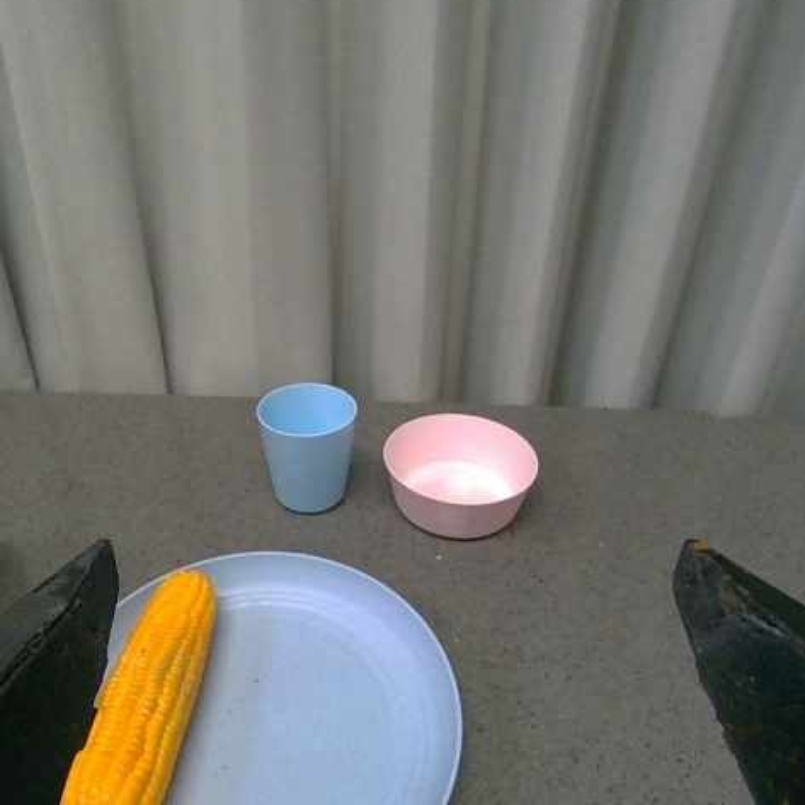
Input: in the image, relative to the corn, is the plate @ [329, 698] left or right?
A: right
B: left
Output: A
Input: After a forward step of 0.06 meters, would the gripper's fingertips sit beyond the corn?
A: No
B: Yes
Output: A
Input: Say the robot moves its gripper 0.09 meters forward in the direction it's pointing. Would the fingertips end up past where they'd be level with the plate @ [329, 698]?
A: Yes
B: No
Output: B
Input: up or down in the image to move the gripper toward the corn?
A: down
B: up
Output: A
